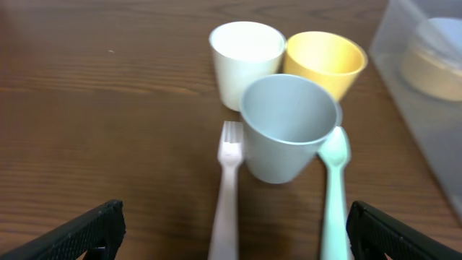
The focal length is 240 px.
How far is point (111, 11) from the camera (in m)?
0.45
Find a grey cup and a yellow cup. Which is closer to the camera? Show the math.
Grey cup: pixel (291, 111), depth ~ 22.4 cm
Yellow cup: pixel (326, 58), depth ~ 26.4 cm
Compare the depths: 22.4 < 26.4
Closer to the camera: grey cup
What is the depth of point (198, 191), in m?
0.22
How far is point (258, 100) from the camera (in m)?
0.21
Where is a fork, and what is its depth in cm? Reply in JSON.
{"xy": [224, 244], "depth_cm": 19.1}
